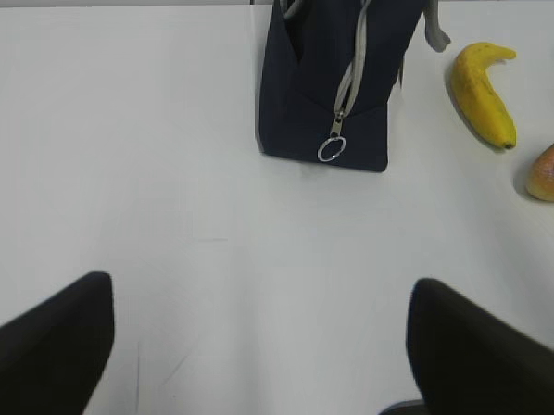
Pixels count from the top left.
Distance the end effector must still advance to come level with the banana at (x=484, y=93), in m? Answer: 0.364 m
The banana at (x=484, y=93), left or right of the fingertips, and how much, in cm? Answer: right: 21.9 cm
